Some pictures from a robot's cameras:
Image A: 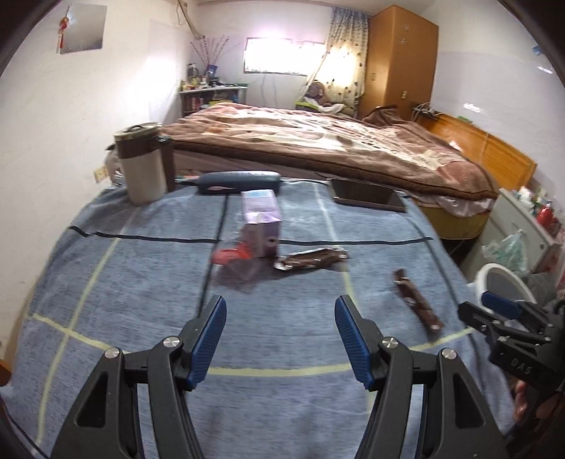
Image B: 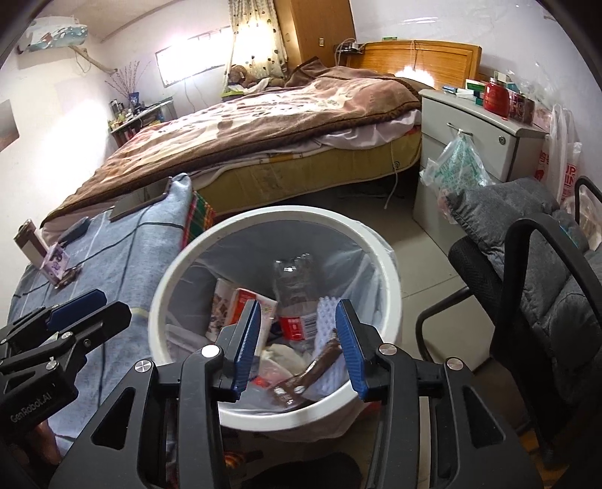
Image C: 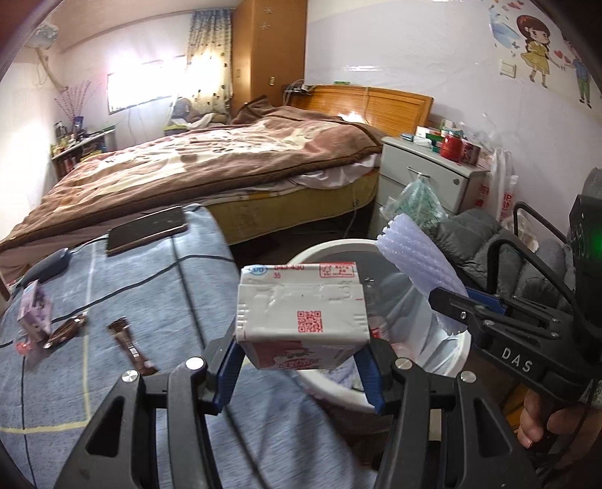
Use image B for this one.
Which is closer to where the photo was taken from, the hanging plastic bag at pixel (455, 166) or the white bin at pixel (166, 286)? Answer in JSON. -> {"answer": "white bin"}
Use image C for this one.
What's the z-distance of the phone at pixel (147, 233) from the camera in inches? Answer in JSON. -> {"answer_in": 13.0}
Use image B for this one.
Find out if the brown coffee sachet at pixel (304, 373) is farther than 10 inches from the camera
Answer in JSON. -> {"answer": false}
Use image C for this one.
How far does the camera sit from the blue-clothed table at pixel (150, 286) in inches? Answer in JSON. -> {"answer_in": 9.7}
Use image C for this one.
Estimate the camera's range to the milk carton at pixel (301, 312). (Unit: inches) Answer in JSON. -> {"answer_in": 3.4}
